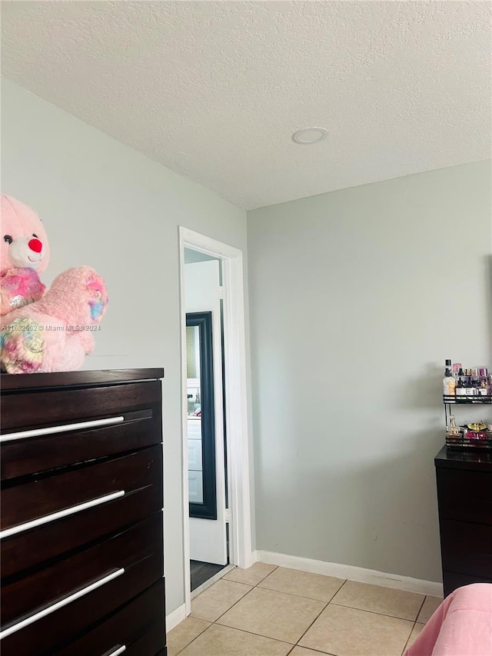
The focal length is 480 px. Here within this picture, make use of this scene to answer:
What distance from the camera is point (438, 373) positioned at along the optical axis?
2842 millimetres

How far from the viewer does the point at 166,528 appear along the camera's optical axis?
8.23 feet

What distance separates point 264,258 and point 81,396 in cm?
229

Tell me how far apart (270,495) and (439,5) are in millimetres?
2893

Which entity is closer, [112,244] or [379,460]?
[112,244]

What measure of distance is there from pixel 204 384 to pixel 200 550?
1.16 m

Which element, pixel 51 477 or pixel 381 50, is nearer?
pixel 51 477

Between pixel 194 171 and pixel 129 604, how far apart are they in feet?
7.30

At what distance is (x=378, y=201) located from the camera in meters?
3.07

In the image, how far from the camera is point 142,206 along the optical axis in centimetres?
254

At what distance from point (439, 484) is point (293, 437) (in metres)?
1.11

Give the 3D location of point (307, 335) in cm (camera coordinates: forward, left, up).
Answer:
(327, -42, -5)

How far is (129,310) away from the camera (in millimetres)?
2387

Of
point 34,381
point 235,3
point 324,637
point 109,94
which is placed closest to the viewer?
point 34,381

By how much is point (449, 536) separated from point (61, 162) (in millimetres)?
2510

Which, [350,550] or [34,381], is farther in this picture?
[350,550]

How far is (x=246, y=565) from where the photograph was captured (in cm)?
324

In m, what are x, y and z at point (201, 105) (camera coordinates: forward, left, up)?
(2.10, 0.19, 0.98)

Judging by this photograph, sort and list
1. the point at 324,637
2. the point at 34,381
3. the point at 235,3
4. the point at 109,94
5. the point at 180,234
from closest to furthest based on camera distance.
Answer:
the point at 34,381, the point at 235,3, the point at 109,94, the point at 324,637, the point at 180,234

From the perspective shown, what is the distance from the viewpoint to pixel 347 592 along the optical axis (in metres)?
2.85

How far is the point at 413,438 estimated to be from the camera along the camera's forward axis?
2.89m

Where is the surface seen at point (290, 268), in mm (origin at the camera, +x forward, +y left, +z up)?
(3355, -316, 416)

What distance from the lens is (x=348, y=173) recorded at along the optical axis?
2.91 metres
